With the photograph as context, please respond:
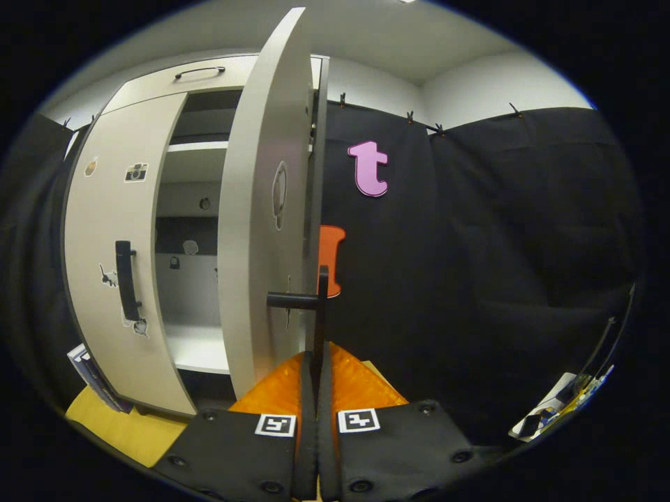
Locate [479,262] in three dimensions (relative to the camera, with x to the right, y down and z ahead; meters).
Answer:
(0.569, 0.046, 0.745)

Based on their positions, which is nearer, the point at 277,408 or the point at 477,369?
the point at 277,408

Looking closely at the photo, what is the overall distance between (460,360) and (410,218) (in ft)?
2.325

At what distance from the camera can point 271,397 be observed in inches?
2.76

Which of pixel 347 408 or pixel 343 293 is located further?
pixel 343 293

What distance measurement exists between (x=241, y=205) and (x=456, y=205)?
3.159 ft

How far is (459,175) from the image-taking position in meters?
0.818

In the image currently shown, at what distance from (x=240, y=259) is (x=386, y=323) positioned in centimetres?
84.5

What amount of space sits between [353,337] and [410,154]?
878mm

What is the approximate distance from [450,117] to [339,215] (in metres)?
0.910

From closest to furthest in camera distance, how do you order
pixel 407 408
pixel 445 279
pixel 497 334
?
pixel 407 408, pixel 497 334, pixel 445 279

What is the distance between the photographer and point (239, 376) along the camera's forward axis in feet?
0.276

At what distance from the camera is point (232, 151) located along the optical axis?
0.261ft

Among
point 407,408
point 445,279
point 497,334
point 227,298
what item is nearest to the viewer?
point 407,408

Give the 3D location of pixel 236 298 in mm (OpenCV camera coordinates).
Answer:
(-40, 22, 83)

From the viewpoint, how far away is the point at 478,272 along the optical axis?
2.442ft

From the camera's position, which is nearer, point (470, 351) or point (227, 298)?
point (227, 298)

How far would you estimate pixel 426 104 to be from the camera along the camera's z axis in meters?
0.965

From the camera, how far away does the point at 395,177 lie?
81.5 cm

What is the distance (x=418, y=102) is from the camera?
971 millimetres

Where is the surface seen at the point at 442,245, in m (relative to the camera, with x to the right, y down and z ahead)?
(0.464, -0.028, 0.888)

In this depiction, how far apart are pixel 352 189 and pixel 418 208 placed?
0.306 metres

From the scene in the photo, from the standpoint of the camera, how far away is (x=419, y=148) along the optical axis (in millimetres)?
865
